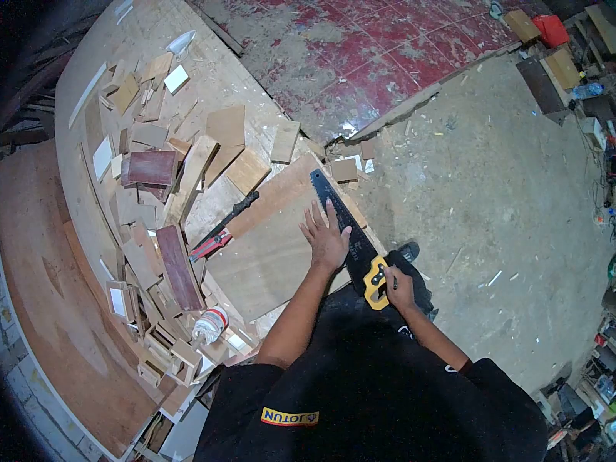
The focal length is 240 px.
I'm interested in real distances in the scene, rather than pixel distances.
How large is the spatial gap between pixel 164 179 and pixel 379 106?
3.409 feet

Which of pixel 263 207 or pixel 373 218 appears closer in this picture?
pixel 263 207

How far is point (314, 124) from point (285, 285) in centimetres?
86.0

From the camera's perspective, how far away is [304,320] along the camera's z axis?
44.9 centimetres

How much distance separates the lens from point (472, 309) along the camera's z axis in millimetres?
1361

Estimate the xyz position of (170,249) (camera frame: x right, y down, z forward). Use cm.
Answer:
(-43.0, 5.2, 64.4)

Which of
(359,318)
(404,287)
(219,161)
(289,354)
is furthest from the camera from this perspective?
(219,161)

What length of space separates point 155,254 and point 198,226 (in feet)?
0.70

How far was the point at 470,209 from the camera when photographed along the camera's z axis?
122.0 cm

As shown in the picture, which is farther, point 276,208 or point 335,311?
point 276,208

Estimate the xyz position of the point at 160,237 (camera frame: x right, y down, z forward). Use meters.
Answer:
(-0.470, 0.016, 0.644)

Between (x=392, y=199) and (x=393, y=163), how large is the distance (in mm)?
205

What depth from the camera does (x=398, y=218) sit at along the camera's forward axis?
4.297ft

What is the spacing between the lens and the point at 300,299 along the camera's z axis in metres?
0.49

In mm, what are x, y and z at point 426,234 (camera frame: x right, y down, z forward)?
(704, 17, 1288)

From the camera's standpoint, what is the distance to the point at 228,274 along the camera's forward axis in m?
0.67

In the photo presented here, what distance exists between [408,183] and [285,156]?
0.90m

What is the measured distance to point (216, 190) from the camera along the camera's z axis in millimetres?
650

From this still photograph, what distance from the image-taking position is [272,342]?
0.42m

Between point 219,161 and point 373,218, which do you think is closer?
point 219,161

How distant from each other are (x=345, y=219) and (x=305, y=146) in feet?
0.73

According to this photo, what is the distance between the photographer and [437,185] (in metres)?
1.22

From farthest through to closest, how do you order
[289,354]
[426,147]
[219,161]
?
1. [426,147]
2. [219,161]
3. [289,354]
